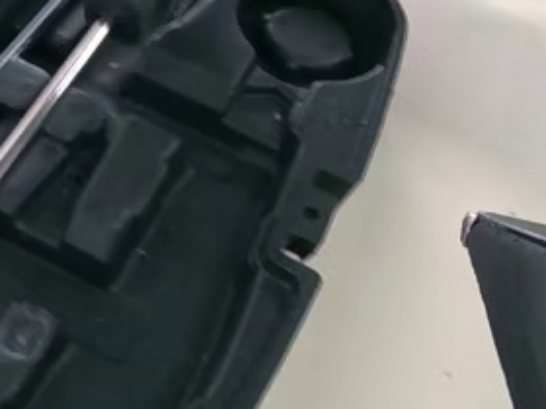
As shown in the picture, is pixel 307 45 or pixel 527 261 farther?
pixel 307 45

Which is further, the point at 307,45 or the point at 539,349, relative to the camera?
the point at 307,45

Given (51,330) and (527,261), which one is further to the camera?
(51,330)

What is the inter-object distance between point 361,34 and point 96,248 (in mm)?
141

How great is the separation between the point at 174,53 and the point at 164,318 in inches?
3.68

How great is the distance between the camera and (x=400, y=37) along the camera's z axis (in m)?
0.289

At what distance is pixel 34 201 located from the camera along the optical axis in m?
0.222

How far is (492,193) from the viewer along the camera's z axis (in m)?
0.292

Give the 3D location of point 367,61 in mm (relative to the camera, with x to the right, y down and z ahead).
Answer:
(33, -52, 290)

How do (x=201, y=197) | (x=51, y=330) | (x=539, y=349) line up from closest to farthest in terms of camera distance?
(x=539, y=349) < (x=51, y=330) < (x=201, y=197)

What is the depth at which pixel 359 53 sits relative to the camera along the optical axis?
293 mm

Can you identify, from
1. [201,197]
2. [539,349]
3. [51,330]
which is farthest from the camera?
[201,197]

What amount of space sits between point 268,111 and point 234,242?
52 mm

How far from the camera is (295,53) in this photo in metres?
0.284

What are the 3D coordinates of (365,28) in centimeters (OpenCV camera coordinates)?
(3.4, -6.7, 29.9)

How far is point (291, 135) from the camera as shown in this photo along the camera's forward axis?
256 mm

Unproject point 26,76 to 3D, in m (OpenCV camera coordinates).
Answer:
(-0.078, -0.041, 0.237)

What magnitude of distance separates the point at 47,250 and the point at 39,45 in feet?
0.260

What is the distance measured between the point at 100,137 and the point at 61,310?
5.6 centimetres

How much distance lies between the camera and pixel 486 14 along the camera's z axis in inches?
13.93

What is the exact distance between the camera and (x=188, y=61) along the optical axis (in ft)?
0.855

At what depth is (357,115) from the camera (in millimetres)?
262

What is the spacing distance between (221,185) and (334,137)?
0.129 feet
